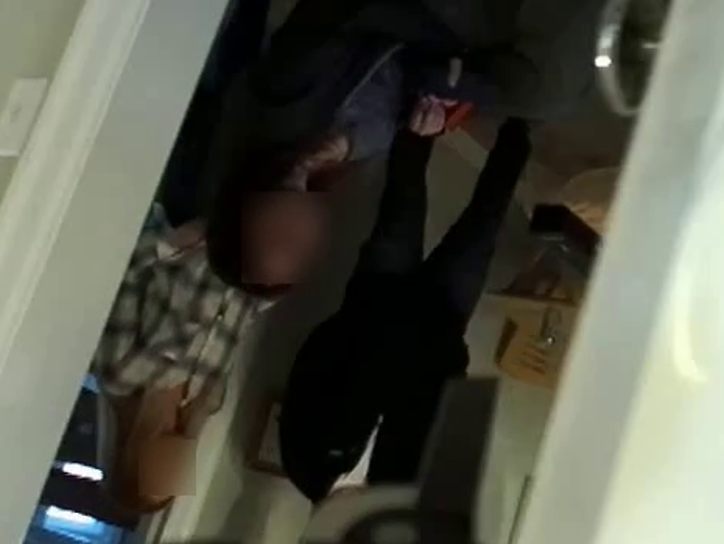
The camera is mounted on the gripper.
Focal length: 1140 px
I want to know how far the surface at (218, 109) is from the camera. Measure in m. approx. 2.54 m
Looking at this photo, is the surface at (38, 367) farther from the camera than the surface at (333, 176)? nope
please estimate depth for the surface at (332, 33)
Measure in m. approx. 2.38 m
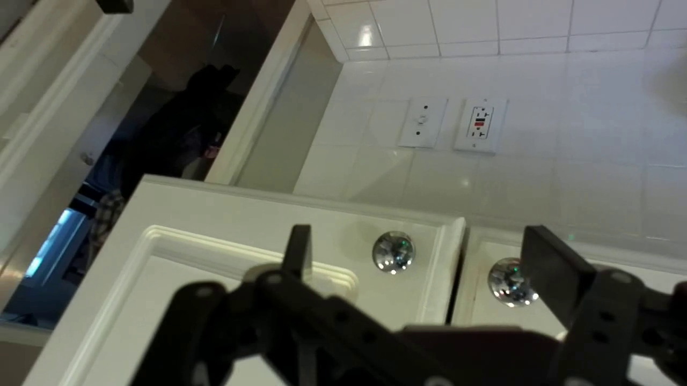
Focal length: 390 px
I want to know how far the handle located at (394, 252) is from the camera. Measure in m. approx. 0.28 m
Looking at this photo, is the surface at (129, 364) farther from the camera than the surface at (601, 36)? nope
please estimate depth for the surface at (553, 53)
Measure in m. approx. 0.72 m
